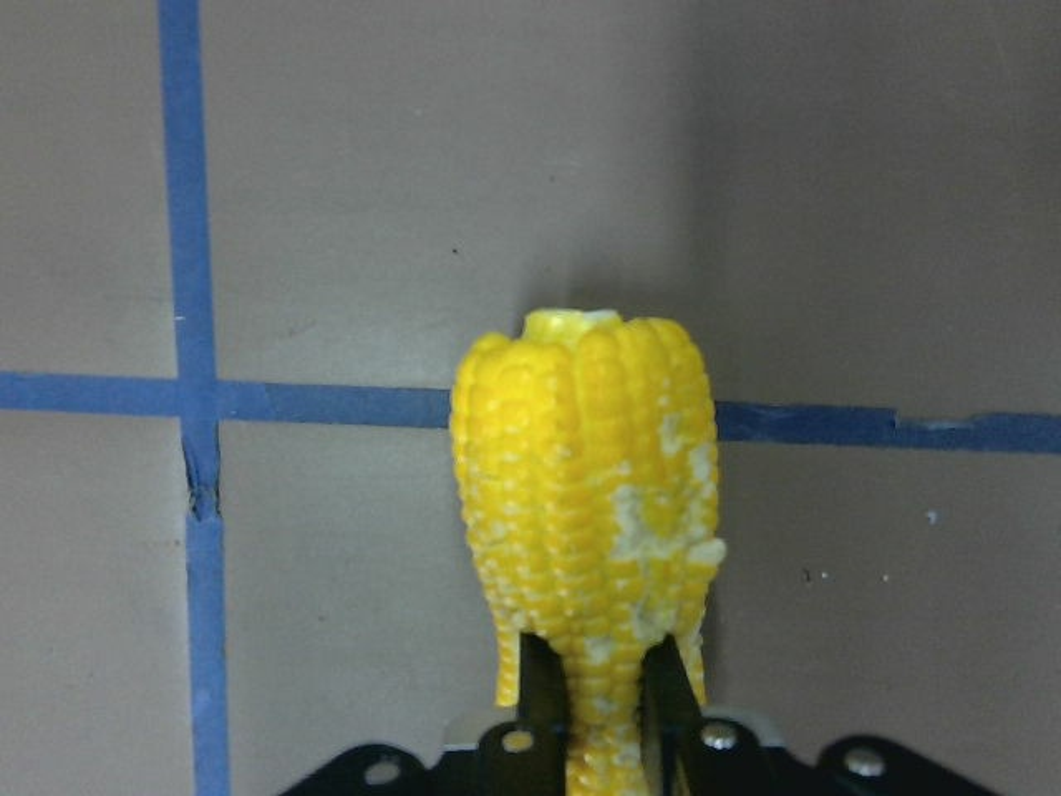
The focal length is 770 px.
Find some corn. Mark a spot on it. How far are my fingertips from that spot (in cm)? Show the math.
Where the fingertips would meet: pixel (594, 676), depth ≈ 16.0 cm
Corn: pixel (584, 418), depth ≈ 13.6 cm
Forward = object depth - fingertip depth = 13.6 - 16.0 = -2.4 cm
Right of the fingertips ≈ -0.4 cm
Down from the fingertips ≈ -5.4 cm
Total distance = sqrt(forward^2 + right^2 + down^2) = sqrt((-2.4)^2 + (-0.4)^2 + (-5.4)^2) = 5.9 cm
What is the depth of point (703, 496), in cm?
14.5
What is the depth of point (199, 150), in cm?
18.6
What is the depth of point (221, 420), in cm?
19.6
